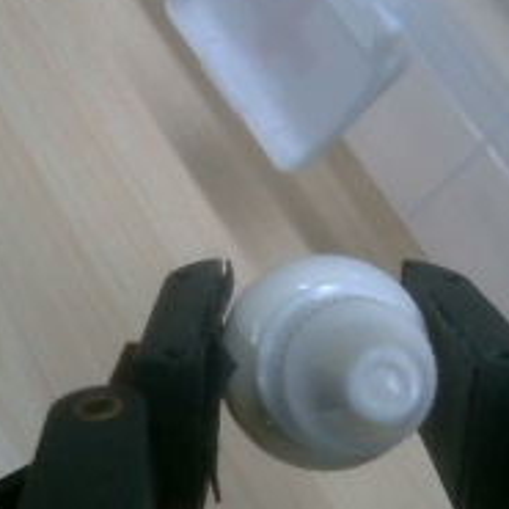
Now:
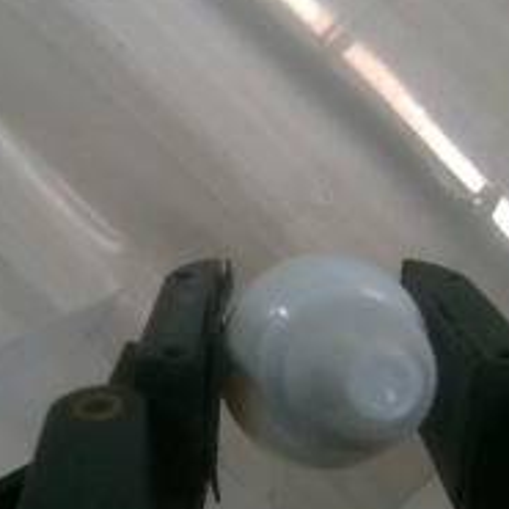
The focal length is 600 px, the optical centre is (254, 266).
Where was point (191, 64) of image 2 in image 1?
[503, 71]
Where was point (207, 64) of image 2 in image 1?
out of view
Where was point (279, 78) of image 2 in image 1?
out of view
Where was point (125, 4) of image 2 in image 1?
[469, 29]
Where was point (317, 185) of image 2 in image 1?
out of view
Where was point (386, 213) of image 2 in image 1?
out of view
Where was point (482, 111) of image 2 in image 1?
out of view
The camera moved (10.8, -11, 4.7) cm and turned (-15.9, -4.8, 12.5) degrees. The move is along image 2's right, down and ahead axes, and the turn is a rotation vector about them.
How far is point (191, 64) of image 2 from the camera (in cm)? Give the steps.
In image 1: (503, 71)
Lens distortion: small
Without the rotation = (503, 71) rotated by (15.9, 4.8, -12.5) degrees = (532, -220)
Shift in x = 532 - 191 = 341 px
Pixels from centre = 532 - 254 = 278 px
Depth = (focal length · move right - pixels from centre · move ahead) / shift = (600 · 10.8 - 278 · 4.7) / 341 = (6480 - 1306.6) / 341 = 5173.4 / 341 = 15.2 cm
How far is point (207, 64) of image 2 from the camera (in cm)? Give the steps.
In image 1: out of view, so can't triangulate
Estimated depth ≈ 15.0 cm
